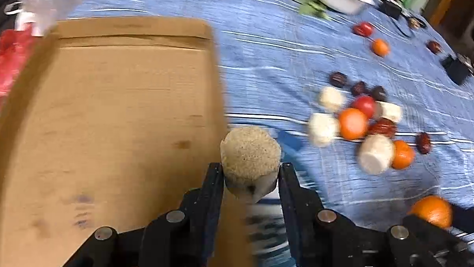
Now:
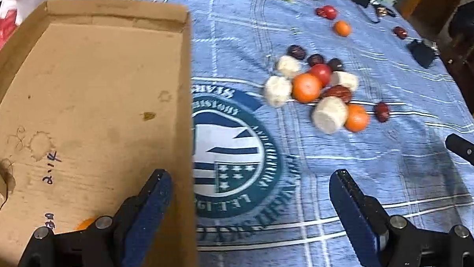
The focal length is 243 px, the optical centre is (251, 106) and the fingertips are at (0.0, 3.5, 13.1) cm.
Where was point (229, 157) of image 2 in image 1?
[273, 208]
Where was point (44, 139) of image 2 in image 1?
[71, 180]
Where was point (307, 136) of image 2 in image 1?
[353, 179]
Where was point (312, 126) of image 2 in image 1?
[358, 168]
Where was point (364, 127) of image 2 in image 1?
[408, 164]
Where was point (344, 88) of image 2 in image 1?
[388, 121]
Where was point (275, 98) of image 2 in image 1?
[320, 139]
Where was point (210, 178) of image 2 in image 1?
[255, 234]
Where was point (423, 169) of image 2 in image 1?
[460, 202]
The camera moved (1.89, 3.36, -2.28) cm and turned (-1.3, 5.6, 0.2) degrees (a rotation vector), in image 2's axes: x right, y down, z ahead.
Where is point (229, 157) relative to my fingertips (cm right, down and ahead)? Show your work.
Match in image 1: (273, 208)
Lens distortion: too large to triangulate
Depth ≈ 20.4 cm
Right of the camera = (x − centre x) × depth ÷ focal length = (229 − 251) × 20.4 ÷ 243 = -1.8 cm
Down from the camera = (y − centre y) × depth ÷ focal length = (157 − 106) × 20.4 ÷ 243 = 4.3 cm
Offset = (right, down, depth) − fingertips = (-1.8, 4.3, 20.4) − (0.0, 3.5, 13.1) = (-1.8, 0.8, 7.3) cm
Between the fingers? no
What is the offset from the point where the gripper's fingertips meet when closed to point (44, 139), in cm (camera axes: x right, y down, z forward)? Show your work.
Match in image 1: (71, 180)
Lens distortion: too large to triangulate
Depth ≈ 15.1 cm
Right of the camera ≈ -17.8 cm
Down from the camera ≈ 2.9 cm
Offset = (right, down, depth) − fingertips = (-17.8, 2.9, 15.1) − (0.0, 3.5, 13.1) = (-17.8, -0.6, 2.0) cm
Between the fingers? no
